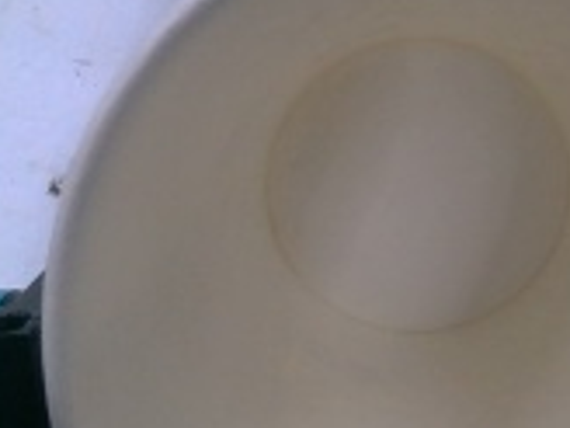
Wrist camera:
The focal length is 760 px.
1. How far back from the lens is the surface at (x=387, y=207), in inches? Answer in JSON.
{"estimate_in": 4.0}
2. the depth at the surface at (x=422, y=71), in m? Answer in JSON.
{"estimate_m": 0.094}
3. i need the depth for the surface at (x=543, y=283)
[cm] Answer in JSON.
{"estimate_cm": 9.8}
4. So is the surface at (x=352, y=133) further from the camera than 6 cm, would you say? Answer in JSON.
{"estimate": true}
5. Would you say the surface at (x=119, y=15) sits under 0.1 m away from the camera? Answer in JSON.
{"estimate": false}
